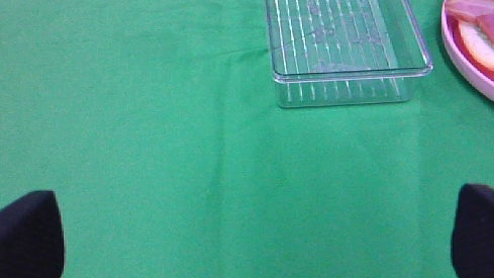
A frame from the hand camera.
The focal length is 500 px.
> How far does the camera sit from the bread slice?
about 457 millimeters
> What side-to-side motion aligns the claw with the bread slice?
208 millimeters right
